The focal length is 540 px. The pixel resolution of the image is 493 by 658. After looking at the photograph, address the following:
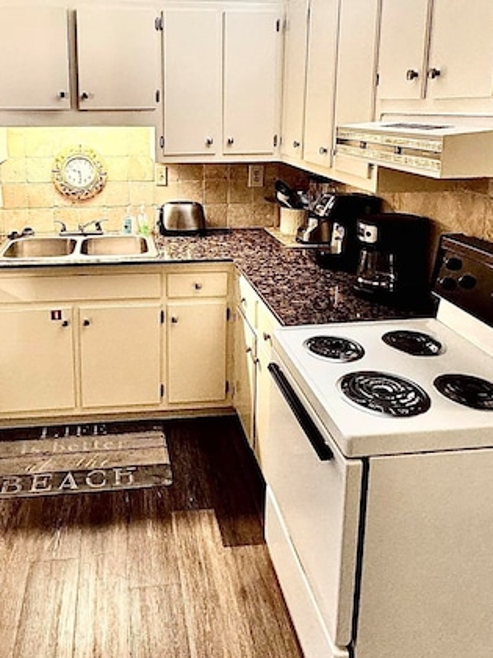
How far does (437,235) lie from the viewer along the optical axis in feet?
7.51

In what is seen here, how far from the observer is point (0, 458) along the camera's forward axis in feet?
8.85

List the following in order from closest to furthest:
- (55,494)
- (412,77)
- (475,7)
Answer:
(475,7) < (412,77) < (55,494)

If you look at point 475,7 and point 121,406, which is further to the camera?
point 121,406

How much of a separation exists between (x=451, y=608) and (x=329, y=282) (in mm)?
1217

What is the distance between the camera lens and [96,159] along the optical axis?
2956mm

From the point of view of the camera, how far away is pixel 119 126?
2.72m

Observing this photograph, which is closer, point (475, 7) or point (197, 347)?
point (475, 7)

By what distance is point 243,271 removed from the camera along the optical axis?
2590 millimetres

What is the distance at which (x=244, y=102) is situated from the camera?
9.16ft

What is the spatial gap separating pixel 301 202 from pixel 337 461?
1929 millimetres

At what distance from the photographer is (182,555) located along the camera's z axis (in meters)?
2.30

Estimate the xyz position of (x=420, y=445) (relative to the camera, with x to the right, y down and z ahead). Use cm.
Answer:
(40, 25, 149)

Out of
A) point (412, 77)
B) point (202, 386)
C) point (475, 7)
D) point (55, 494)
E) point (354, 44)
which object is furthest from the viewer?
point (202, 386)

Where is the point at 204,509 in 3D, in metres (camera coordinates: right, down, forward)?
(-0.20, 0.72, 2.52)

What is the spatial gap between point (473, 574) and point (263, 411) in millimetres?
1011

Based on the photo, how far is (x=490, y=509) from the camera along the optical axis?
5.28 ft

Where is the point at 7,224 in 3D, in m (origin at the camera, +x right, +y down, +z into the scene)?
(-1.42, -0.61, 2.97)

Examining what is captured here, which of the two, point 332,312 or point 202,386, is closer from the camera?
point 332,312

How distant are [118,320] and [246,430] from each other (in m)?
0.83

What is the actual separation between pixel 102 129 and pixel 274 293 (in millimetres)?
1505

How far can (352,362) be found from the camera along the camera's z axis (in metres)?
1.81

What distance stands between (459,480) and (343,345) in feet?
1.65
